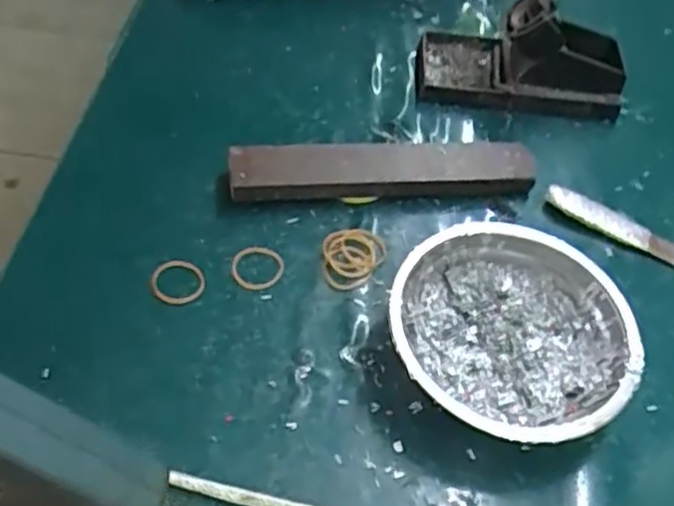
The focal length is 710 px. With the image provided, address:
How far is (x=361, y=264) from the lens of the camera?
42.9 cm

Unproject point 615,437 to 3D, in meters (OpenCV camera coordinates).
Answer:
(0.146, 0.097, 0.376)

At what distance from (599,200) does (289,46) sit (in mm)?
257

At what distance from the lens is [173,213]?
17.09 inches

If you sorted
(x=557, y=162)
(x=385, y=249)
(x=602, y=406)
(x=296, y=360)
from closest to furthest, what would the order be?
(x=602, y=406)
(x=296, y=360)
(x=385, y=249)
(x=557, y=162)

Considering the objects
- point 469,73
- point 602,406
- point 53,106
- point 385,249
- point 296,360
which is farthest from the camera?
point 53,106

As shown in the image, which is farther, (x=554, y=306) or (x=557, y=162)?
(x=557, y=162)

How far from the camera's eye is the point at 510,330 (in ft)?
1.33

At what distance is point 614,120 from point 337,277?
253 mm

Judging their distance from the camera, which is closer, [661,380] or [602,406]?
[602,406]

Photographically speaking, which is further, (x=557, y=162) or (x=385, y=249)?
(x=557, y=162)

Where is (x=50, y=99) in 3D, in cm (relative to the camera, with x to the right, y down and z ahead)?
(-61.5, -33.0, 151.1)

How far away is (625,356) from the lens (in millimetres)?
365

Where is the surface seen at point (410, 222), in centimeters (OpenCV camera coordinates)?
(4.7, -1.9, 45.6)

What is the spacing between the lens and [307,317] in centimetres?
40.6

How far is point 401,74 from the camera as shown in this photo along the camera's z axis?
1.783ft

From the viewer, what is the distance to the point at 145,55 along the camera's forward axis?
50.9 centimetres

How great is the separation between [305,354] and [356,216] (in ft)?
0.34

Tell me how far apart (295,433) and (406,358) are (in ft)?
0.23

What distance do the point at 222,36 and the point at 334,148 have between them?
15.8 centimetres

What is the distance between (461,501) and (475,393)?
0.06 metres

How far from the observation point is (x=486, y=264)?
0.41 metres

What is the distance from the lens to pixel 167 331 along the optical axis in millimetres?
393
